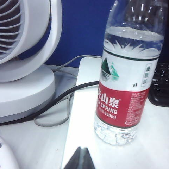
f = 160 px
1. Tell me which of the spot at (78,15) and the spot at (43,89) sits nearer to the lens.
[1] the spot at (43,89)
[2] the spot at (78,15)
1
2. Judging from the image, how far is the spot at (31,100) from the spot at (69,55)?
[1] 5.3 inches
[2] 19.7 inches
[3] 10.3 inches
3
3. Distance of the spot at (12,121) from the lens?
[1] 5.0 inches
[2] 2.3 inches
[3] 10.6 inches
3
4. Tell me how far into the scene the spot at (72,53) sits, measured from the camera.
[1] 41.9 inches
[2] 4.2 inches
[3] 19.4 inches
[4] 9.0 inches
3
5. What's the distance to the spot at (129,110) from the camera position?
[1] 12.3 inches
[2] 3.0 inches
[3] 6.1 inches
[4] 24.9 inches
3
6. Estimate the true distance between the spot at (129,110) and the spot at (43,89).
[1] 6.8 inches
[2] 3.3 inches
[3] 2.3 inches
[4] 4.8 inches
1
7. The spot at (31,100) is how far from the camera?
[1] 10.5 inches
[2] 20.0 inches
1
